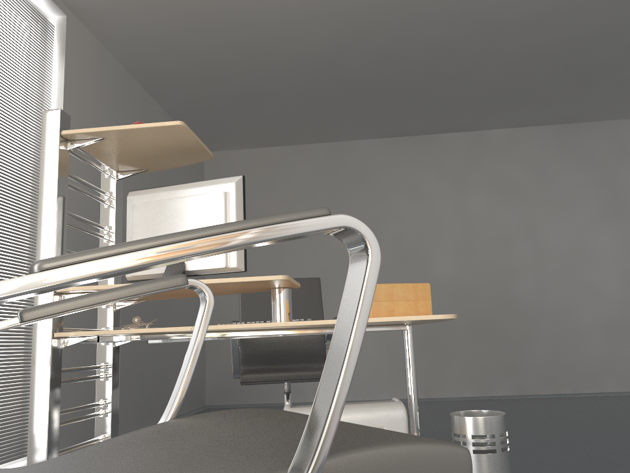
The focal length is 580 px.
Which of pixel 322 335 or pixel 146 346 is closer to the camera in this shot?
pixel 322 335

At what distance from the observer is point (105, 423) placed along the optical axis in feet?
7.93

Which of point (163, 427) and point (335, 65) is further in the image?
point (335, 65)

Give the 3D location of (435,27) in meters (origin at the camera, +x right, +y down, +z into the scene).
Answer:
(0.92, -1.59, 4.42)

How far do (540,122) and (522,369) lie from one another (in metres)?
2.74

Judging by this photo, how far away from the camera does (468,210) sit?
6.51 m

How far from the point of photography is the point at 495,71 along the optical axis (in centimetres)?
520

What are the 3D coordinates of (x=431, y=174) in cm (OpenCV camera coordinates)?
(134, -71, 663)

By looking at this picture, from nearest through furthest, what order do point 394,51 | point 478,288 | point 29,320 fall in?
1. point 29,320
2. point 394,51
3. point 478,288

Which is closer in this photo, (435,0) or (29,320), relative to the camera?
(29,320)

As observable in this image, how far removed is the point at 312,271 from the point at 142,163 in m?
4.19

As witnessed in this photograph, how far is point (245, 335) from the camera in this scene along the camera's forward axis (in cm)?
211

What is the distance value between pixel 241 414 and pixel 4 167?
9.72 ft

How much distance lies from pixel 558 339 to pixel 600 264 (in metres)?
0.94

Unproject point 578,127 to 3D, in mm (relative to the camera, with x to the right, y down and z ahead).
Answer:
(2988, -1234, 6528)

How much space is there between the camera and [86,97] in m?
4.17

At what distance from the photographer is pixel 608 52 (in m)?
4.92

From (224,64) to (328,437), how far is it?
468 centimetres

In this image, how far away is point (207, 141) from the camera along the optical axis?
6644 mm

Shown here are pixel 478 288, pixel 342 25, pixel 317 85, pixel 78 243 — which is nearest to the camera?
pixel 78 243

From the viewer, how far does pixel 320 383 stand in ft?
1.88

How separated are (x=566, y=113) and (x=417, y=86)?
1.95m

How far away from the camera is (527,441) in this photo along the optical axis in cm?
359
